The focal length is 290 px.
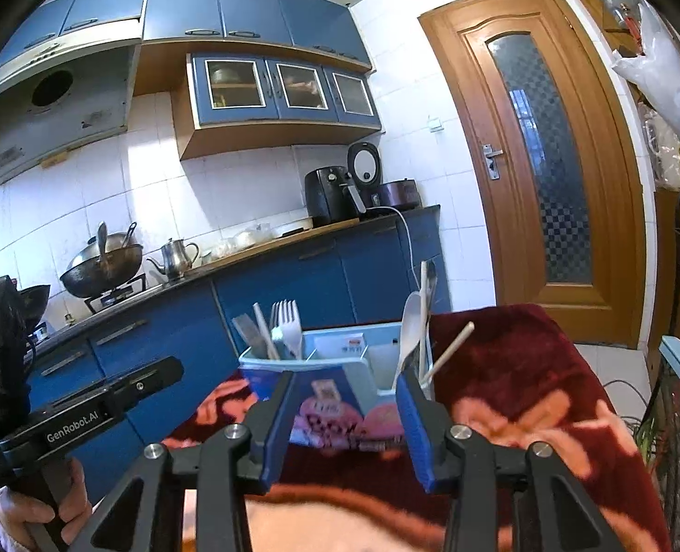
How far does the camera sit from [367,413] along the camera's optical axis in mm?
228

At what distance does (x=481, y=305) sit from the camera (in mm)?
1478

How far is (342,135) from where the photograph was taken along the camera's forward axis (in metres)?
1.52

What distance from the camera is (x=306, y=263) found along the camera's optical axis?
0.93 m

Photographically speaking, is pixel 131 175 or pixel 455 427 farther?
pixel 131 175

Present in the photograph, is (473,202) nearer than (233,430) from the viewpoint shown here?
No

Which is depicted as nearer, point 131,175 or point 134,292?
point 134,292

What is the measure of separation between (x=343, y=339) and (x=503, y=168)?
1.30 meters

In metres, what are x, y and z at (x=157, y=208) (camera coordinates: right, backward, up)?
(-0.783, -1.024, 0.312)

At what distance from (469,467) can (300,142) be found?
1.65m

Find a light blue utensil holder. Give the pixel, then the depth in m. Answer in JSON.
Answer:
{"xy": [340, 369], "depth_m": 0.218}

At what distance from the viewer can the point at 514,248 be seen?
123.1 centimetres

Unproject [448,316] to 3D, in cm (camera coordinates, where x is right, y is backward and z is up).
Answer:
(20.4, -50.6, -7.3)

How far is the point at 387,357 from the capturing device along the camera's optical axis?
278 millimetres

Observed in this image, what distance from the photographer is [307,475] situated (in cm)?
22.6

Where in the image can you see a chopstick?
(452,348)

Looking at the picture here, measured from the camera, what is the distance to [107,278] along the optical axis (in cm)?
62.8

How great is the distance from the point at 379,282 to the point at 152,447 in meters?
1.14

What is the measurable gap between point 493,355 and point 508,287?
1.18 meters
